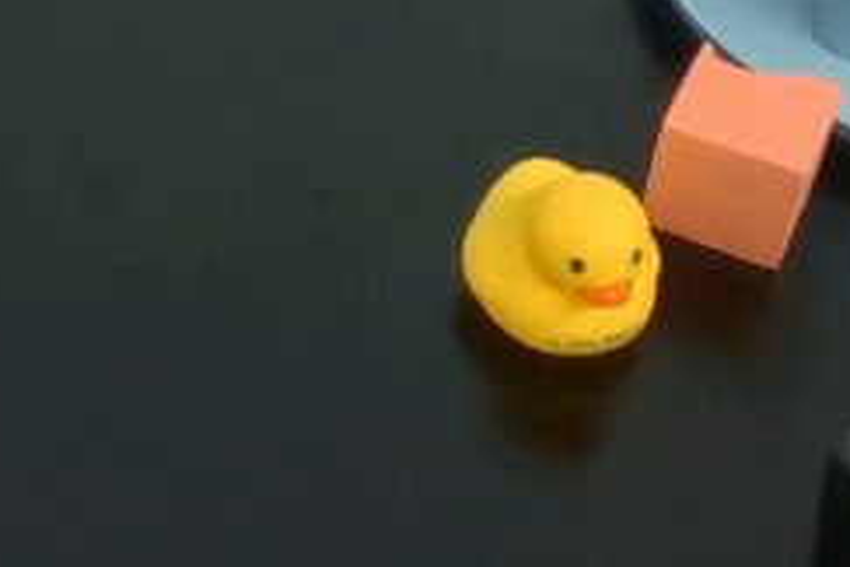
1. 8.9 cm of clearance, enough for the yellow duck located at (561, 250)? Return a boolean.
True
